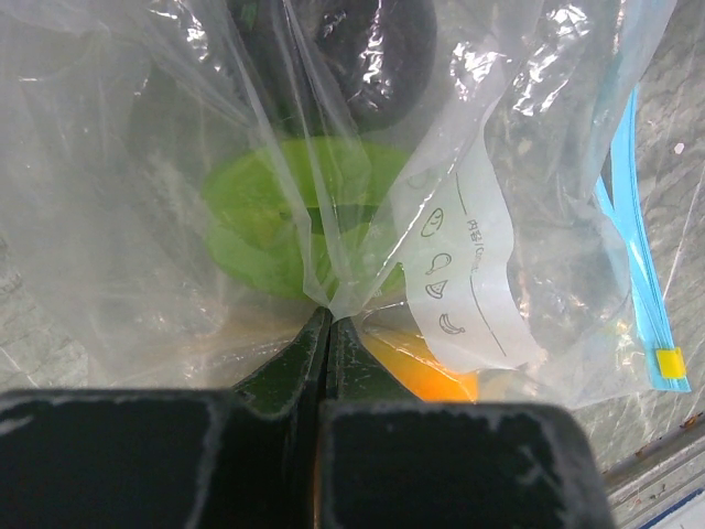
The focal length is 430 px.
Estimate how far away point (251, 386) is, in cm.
8.2
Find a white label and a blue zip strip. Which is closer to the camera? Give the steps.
White label: pixel (458, 248), depth ≈ 14.7 cm
Blue zip strip: pixel (650, 309), depth ≈ 26.2 cm
Compare the depths: 14.7 < 26.2
Closer to the camera: white label
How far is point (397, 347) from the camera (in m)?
0.159
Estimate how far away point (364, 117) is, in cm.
16.6
